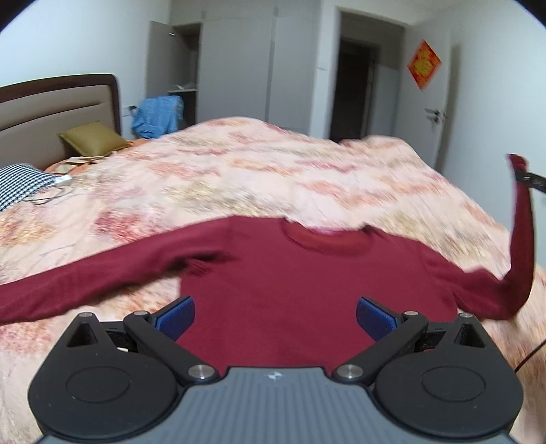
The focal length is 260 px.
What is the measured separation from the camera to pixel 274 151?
1116mm

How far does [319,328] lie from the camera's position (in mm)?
284

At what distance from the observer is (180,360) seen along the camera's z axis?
6.5cm

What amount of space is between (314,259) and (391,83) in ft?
13.798

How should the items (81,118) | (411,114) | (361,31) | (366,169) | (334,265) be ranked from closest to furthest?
(334,265), (366,169), (81,118), (411,114), (361,31)

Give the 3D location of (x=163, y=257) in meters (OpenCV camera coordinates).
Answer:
(-0.168, 0.030, 0.347)

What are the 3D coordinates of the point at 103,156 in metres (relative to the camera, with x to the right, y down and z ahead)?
(-1.043, -0.481, 1.201)

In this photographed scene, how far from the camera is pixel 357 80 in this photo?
142.34 inches

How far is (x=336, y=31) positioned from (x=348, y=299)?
296.2cm

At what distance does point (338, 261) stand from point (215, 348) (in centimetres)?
25.0

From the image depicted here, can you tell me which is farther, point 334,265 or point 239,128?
point 239,128

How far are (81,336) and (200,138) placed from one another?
135.4cm

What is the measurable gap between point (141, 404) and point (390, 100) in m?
4.470

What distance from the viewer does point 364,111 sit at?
3.838m

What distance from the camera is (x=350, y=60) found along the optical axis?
344.9 centimetres

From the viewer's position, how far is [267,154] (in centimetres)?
105.8

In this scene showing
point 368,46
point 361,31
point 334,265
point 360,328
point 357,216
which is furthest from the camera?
point 368,46

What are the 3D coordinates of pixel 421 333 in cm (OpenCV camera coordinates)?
(5.5, 3.7, 8.1)

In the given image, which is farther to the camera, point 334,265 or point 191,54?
point 191,54

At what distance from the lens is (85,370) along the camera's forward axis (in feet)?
0.157

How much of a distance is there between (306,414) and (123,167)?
3.161 feet

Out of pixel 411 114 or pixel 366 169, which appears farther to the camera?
pixel 411 114

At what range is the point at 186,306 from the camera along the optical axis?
0.399ft
